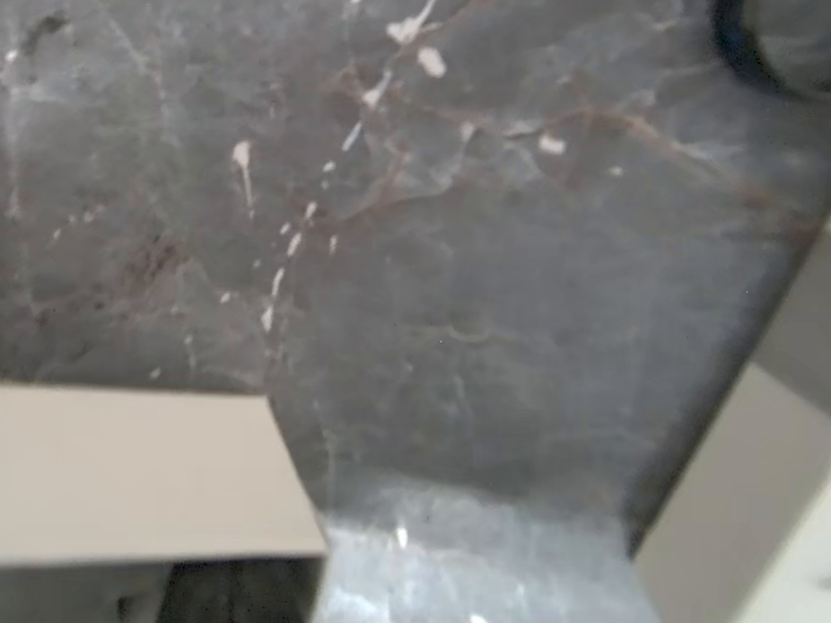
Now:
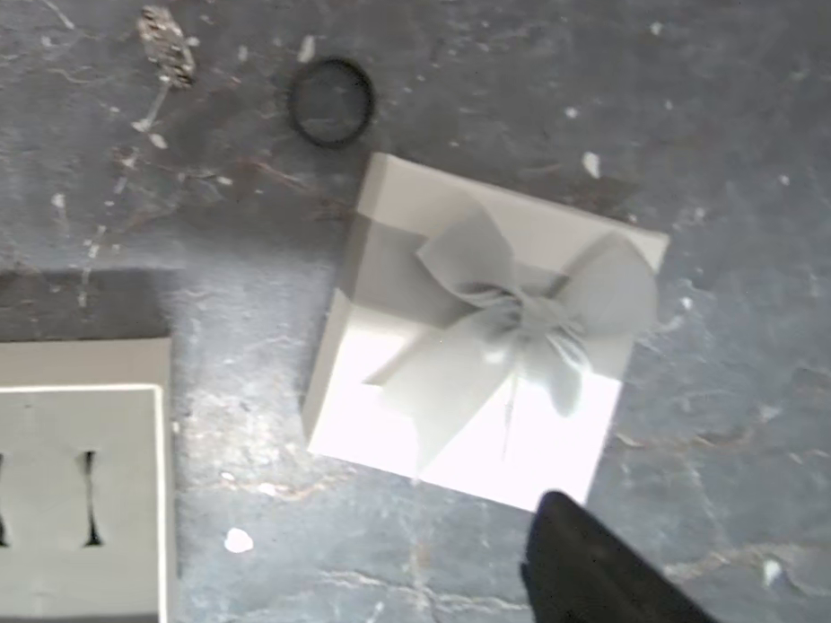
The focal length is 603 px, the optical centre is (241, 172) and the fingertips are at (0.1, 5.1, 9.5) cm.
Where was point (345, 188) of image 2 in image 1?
[806, 182]
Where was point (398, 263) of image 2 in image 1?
out of view
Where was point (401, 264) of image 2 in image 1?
out of view
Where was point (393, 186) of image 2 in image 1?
out of view
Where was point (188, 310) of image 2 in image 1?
[447, 360]
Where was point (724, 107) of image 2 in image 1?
out of view
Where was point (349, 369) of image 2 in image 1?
[812, 551]
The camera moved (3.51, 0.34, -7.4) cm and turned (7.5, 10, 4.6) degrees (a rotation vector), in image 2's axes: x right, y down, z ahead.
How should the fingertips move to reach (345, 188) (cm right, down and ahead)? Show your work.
In image 1: (806, 182)
Lens distortion: small
With the camera's turn undone = (806, 182) rotated by (-7.5, -10, -4.6) degrees = (639, 219)
Parallax in x = 639 - 345 = 294 px
Pixels from centre = 639 - 241 = 398 px
Depth = (focal length * move right - pixels from centre * move ahead) / parallax = (603 * 3.51 - 398 * (-7.4)) / 294 = (2116.53 - (-2945.2)) / 294 = 5061.73 / 294 = 17.2 cm
Right of the camera = (x - centre x) * depth / focal length = (345 - 241) * 17.2 / 603 = 3.0 cm
Down from the camera = (y - centre y) * depth / focal length = (188 - 172) * 17.2 / 603 = 0.5 cm
From the fingertips = (right, down, depth) - fingertips = (3.0, 0.5, 17.2) - (0.1, 5.1, 9.5) = (2.9, -4.6, 7.7) cm
Is that point where the fingertips would close? no
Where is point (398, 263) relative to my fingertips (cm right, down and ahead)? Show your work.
In image 1: out of view, so can't triangulate
Depth: about 15.3 cm
Right of the camera = (x - centre x) * depth / focal length = (398 - 241) * 15.3 / 603 = 4.0 cm
Down from the camera = (y - centre y) * depth / focal length = (263 - 172) * 15.3 / 603 = 2.3 cm
From the fingertips = (right, down, depth) - fingertips = (4.0, 2.3, 15.3) - (0.1, 5.1, 9.5) = (3.9, -2.8, 5.8) cm
Is that point where the fingertips would close? no
